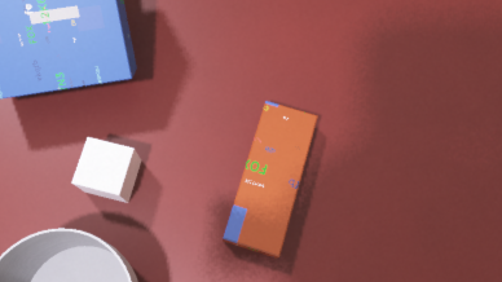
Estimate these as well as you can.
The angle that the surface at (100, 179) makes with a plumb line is 90°.
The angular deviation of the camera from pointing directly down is 18°.
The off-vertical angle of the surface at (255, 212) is 90°.
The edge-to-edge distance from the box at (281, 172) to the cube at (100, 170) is 5.7cm.
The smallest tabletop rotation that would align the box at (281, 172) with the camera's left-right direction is 74°.
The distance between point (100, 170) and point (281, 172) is 9.7cm.
